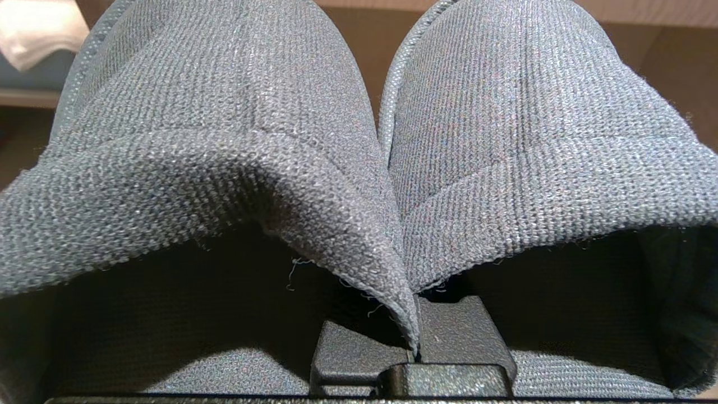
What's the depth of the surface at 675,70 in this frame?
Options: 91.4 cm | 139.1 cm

91.4 cm

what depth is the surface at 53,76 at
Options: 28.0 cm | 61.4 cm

61.4 cm

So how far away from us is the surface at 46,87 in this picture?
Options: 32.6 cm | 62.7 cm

62.7 cm

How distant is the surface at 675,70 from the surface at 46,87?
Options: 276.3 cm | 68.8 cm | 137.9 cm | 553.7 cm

137.9 cm

